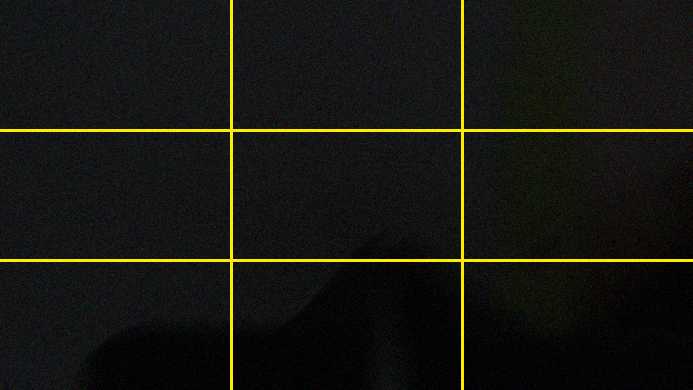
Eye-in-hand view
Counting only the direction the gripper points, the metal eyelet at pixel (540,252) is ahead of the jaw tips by 0.7 in.
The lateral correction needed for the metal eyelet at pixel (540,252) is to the right.
